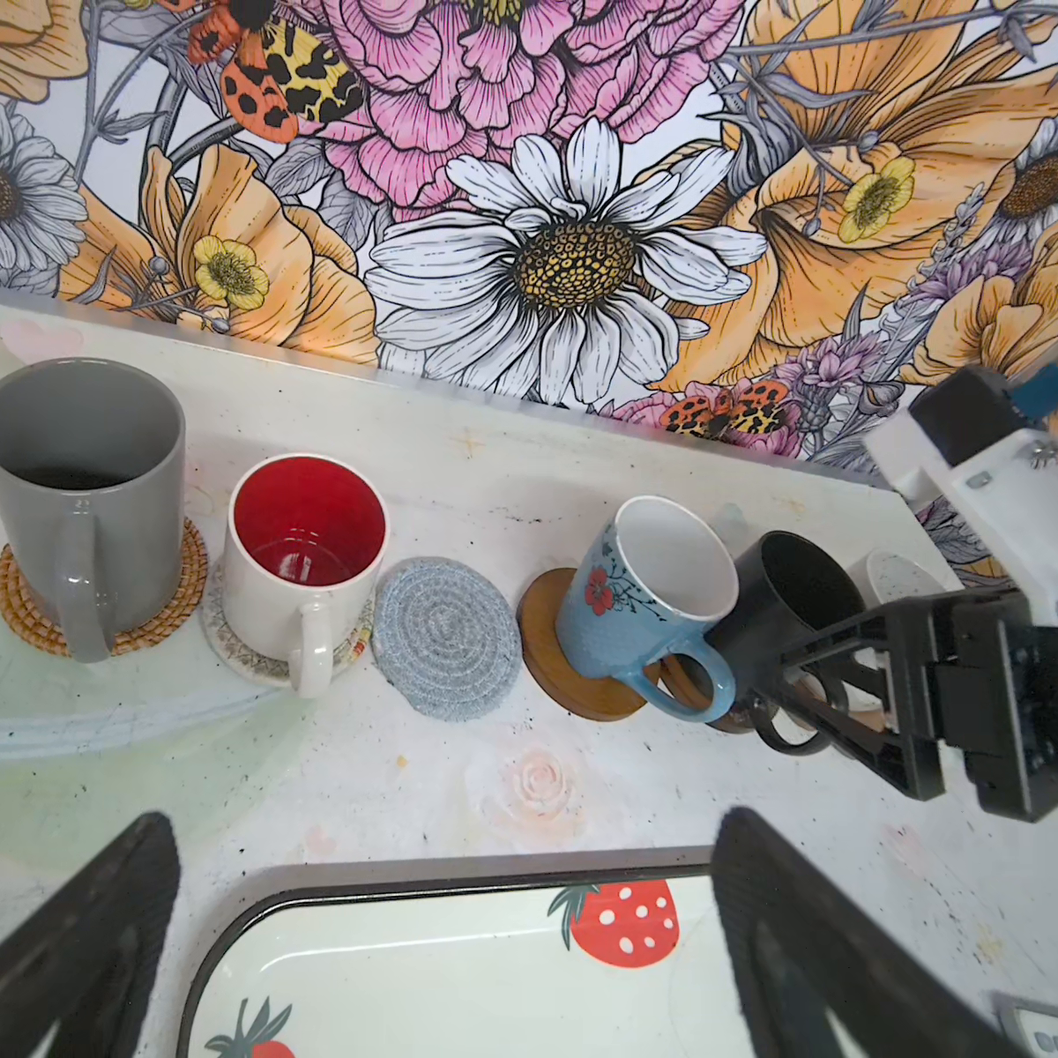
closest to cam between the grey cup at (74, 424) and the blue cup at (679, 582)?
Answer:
grey cup
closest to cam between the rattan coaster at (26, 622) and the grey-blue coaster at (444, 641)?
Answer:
rattan coaster
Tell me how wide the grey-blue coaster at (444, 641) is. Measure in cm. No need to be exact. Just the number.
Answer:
10
